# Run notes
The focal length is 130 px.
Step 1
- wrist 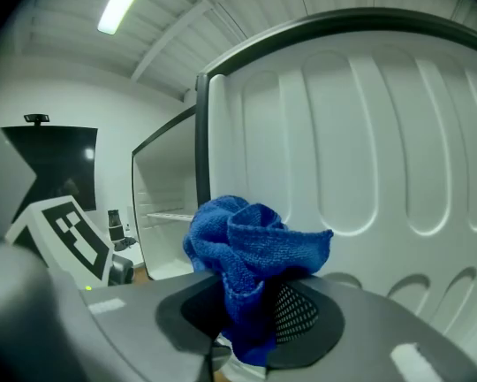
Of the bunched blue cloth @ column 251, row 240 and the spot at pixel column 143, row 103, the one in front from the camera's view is the bunched blue cloth @ column 251, row 240.
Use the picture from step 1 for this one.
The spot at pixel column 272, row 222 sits 0.08 m from the camera.
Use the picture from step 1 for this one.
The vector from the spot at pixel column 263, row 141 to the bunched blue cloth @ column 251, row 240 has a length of 0.08 m.
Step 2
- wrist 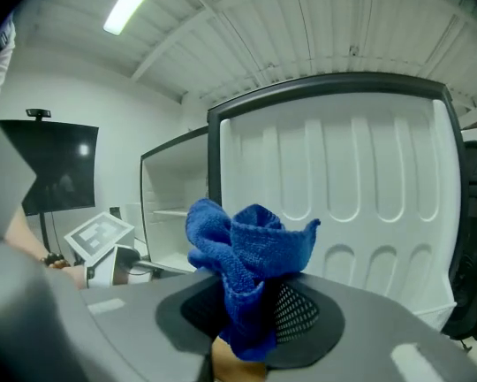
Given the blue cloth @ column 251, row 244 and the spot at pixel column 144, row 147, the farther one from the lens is the spot at pixel column 144, row 147.
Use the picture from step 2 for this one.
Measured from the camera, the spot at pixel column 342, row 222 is 0.13 m away.
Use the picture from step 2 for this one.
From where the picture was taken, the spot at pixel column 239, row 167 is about 0.21 m away.
